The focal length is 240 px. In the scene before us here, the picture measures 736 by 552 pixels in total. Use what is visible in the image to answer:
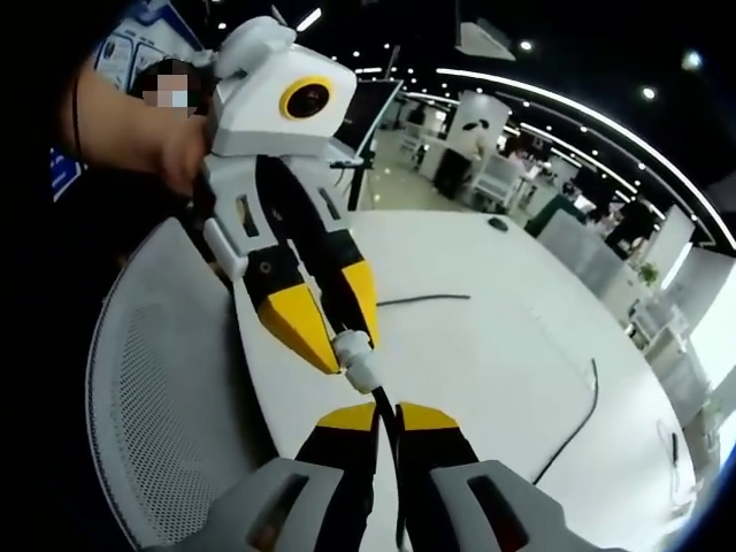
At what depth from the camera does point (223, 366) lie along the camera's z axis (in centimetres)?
26.2

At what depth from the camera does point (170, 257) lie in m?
0.222

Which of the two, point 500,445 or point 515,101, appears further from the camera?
point 515,101

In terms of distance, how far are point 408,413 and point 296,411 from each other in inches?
8.55

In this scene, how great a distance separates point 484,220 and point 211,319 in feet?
3.265

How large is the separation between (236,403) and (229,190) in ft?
0.862

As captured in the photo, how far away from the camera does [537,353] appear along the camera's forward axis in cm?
42.1

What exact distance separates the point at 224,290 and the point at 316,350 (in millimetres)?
340

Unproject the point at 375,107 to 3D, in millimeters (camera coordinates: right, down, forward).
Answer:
(-10, -444, 487)

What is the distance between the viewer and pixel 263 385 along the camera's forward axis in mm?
263

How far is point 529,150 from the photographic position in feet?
8.570

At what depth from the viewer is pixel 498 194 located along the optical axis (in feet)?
8.310

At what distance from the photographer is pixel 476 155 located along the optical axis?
2.979 m

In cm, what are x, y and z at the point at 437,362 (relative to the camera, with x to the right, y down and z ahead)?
(9.0, 11.8, 35.6)

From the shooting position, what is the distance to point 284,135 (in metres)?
0.105

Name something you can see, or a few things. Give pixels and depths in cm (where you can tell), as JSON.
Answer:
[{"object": "thin black cable", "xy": [388, 408]}, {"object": "mesh chair", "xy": [173, 390]}, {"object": "gland", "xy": [358, 357], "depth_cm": 11.3}]

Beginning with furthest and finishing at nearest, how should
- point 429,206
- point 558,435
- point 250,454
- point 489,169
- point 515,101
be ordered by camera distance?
point 515,101, point 429,206, point 489,169, point 558,435, point 250,454

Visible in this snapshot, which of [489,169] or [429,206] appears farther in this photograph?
[429,206]
